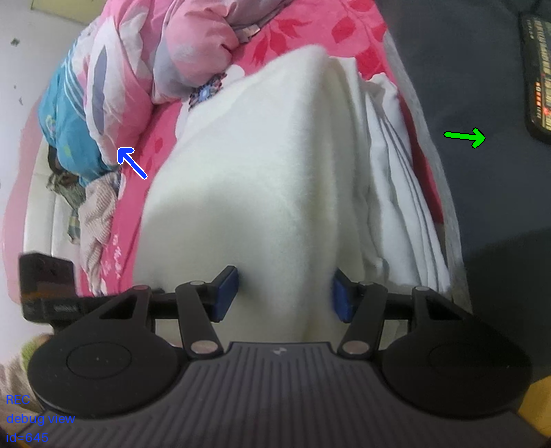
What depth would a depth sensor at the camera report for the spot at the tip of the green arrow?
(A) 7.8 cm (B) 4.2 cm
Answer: A
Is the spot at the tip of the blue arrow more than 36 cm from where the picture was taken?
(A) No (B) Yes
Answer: B
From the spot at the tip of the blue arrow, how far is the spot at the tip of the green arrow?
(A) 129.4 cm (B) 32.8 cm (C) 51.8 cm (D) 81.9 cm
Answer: D
